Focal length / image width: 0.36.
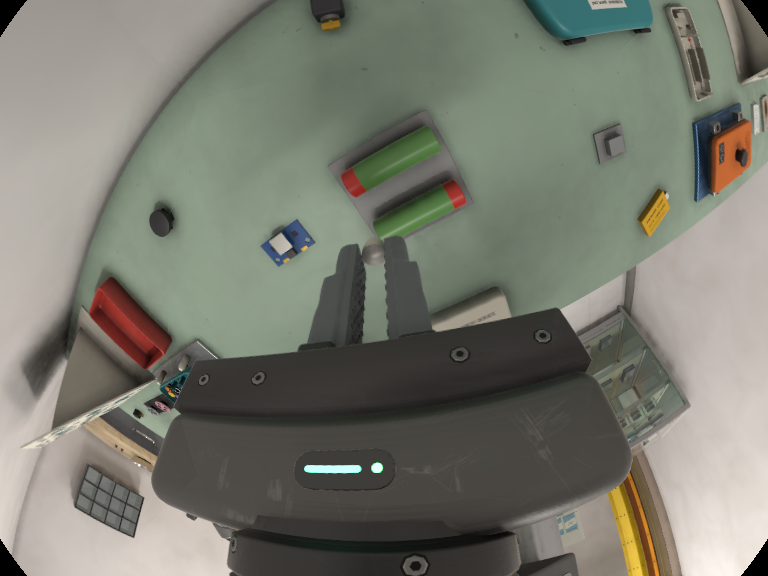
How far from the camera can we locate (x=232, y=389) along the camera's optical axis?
0.204 feet

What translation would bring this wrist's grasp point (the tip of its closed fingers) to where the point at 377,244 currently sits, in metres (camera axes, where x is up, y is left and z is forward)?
(0.005, -0.002, -0.006)

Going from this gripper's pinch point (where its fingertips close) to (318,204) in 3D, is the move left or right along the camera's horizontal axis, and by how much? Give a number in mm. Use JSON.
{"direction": "left", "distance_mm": 47}

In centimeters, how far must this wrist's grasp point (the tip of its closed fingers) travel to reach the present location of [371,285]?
10.5

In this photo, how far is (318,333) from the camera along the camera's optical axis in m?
0.093

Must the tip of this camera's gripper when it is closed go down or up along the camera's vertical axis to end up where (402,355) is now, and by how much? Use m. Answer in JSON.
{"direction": "down", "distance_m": 0.033}

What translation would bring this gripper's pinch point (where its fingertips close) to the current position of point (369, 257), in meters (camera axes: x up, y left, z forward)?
(-0.001, 0.003, -0.002)

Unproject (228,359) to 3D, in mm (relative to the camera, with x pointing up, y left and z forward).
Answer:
(-21, 46, 72)

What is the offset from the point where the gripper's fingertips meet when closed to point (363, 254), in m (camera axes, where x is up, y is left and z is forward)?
(0.000, 0.006, -0.003)

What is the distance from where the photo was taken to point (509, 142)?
179mm

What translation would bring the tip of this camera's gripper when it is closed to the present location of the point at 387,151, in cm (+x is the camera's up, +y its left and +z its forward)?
(7.2, -0.7, 1.6)

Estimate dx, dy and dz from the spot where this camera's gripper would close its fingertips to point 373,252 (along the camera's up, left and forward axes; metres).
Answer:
(0.001, 0.001, -0.004)

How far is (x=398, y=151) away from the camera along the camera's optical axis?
0.165m

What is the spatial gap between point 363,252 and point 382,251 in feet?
0.034

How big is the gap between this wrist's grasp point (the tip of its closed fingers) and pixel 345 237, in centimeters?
8.3

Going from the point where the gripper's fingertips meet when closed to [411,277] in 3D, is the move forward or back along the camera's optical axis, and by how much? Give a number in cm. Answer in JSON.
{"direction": "back", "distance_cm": 4.2}

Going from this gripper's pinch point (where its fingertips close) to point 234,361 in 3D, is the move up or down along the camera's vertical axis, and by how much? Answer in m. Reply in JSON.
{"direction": "down", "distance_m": 0.039}

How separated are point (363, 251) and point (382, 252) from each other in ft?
0.034

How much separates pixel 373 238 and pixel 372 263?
0.048 feet

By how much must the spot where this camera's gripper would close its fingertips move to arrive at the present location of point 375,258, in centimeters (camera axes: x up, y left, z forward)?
(-0.2, 0.0, -0.1)
